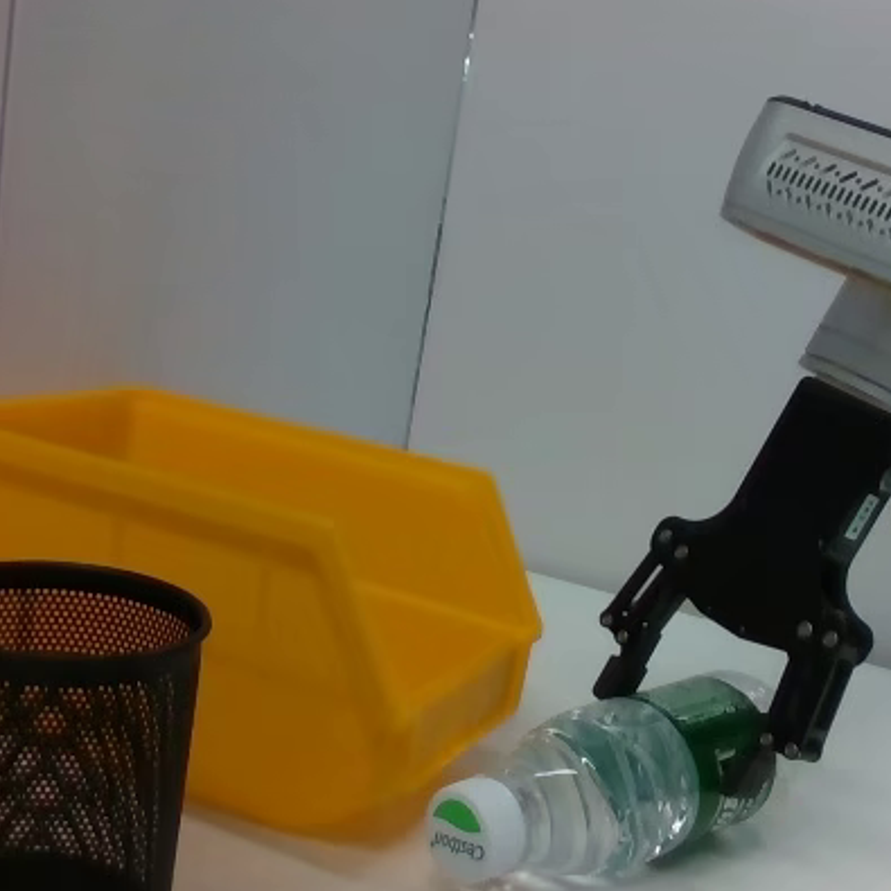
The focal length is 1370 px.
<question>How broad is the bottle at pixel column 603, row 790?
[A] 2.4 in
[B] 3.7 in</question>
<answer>A</answer>
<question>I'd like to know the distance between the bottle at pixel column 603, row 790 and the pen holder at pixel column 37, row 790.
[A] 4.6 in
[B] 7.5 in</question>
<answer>B</answer>
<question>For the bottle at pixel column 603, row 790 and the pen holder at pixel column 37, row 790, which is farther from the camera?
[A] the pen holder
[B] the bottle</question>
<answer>B</answer>
